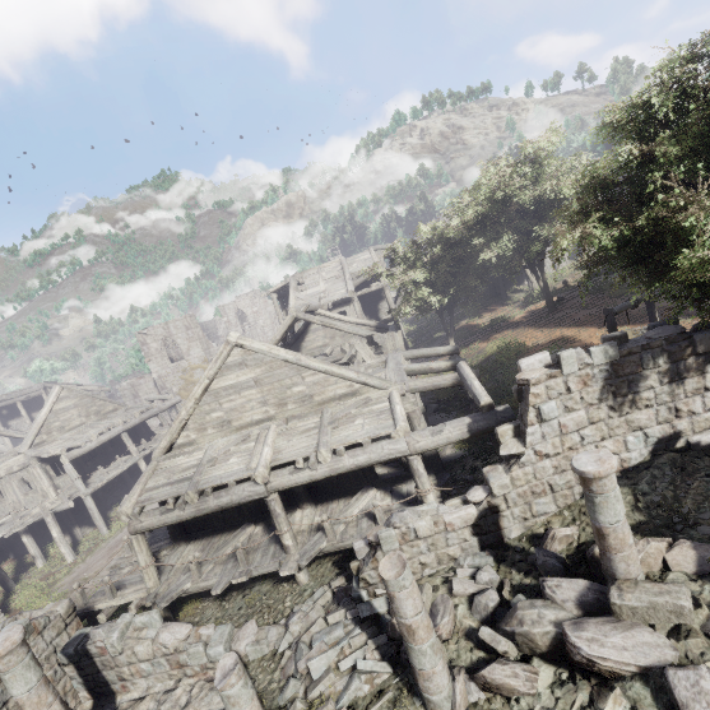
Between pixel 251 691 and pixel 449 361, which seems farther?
pixel 449 361

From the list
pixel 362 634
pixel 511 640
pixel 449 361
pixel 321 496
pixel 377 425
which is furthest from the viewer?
pixel 449 361

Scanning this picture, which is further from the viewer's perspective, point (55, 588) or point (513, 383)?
point (55, 588)

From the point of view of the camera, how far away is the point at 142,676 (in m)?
9.80

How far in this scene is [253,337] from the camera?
6347 cm

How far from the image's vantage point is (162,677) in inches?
386

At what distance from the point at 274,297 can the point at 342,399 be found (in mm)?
23801

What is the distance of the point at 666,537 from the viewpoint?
7016 millimetres

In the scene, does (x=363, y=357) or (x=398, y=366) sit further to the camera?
(x=363, y=357)

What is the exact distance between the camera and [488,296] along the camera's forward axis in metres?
36.0

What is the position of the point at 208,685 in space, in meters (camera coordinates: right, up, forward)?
(-3.51, -7.93, 9.39)

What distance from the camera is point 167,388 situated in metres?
43.1

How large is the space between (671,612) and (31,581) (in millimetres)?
26278

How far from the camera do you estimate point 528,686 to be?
6.05m

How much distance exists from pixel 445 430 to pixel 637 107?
8.13 metres

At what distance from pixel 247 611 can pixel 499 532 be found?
7.75 metres

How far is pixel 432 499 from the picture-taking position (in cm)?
1109

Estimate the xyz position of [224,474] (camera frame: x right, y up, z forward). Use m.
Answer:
(-3.83, -3.56, 11.84)

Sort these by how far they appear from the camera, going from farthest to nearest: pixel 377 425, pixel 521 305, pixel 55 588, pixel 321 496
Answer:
pixel 521 305 > pixel 55 588 > pixel 321 496 > pixel 377 425

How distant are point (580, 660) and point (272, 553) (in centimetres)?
848

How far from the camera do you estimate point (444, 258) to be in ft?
73.9

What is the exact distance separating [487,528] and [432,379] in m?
5.17

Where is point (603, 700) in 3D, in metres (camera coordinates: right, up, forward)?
(3.42, -4.77, 5.41)
